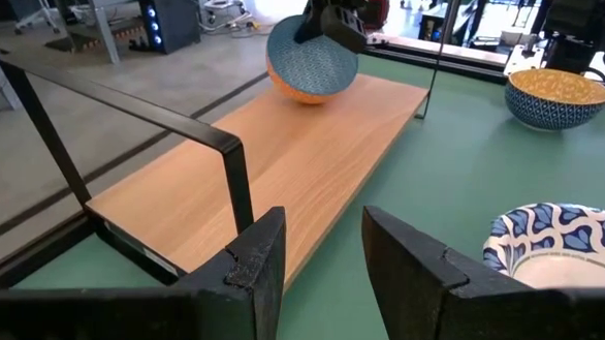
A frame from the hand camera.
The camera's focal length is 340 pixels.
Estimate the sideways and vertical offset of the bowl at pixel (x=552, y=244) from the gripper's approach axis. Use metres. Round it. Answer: 0.22 m to the right and 0.12 m down.
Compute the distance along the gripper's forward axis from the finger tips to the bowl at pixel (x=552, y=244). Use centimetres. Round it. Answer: 16 cm.
